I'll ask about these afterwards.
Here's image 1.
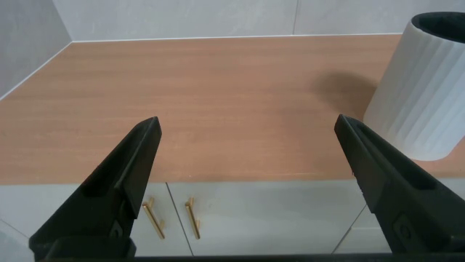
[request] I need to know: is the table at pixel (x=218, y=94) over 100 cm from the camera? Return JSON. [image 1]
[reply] {"answer": false}
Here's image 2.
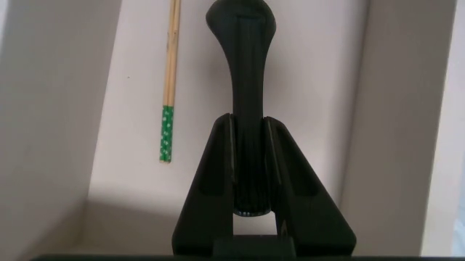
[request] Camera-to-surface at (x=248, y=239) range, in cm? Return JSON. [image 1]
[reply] {"answer_cm": 63.8}
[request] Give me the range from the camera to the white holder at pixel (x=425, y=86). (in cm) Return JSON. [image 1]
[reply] {"answer_cm": 34.5}
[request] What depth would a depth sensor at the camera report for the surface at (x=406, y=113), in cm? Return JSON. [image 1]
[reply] {"answer_cm": 38.3}
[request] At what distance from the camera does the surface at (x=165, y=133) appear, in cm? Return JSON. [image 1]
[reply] {"answer_cm": 48.2}
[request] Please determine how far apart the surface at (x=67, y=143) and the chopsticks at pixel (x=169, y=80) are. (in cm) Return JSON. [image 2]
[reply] {"answer_cm": 14.5}
